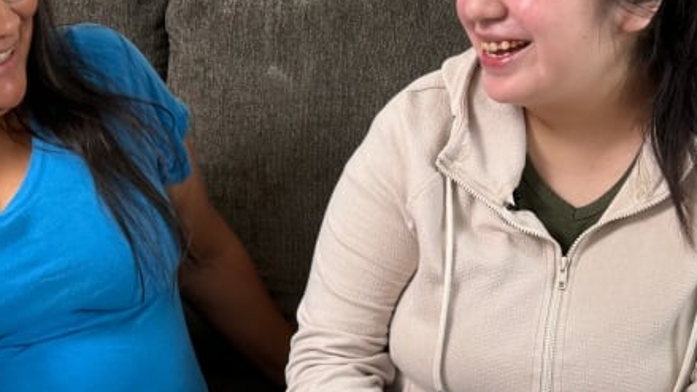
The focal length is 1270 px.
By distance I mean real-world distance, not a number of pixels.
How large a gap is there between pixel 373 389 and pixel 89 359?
1.04ft

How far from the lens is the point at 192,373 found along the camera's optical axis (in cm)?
152

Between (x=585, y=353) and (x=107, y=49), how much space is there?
668 millimetres

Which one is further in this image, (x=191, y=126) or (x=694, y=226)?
(x=191, y=126)

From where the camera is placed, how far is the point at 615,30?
1253mm

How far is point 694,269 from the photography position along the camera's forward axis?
130 cm

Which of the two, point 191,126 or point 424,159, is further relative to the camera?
point 191,126

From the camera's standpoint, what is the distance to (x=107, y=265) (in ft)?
4.56

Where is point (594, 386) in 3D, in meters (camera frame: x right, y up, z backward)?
(0.25, -0.20, -1.32)

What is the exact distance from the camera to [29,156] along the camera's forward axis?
1.42 m

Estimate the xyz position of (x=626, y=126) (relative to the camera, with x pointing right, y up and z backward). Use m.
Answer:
(0.29, 0.07, -1.35)

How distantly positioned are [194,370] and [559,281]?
1.57 ft

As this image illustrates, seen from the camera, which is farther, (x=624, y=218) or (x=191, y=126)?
(x=191, y=126)

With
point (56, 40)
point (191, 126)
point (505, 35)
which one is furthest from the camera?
point (191, 126)

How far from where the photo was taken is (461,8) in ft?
4.12

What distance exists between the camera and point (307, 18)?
1.75 meters

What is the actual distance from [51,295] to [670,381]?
664mm

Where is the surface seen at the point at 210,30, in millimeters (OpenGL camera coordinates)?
(-192, 230, -1753)

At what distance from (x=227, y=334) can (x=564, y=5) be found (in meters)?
0.75

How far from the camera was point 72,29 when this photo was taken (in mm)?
1515

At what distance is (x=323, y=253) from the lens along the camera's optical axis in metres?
1.41

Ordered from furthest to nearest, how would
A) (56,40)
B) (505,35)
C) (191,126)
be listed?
(191,126) → (56,40) → (505,35)

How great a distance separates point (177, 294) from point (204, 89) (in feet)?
1.11
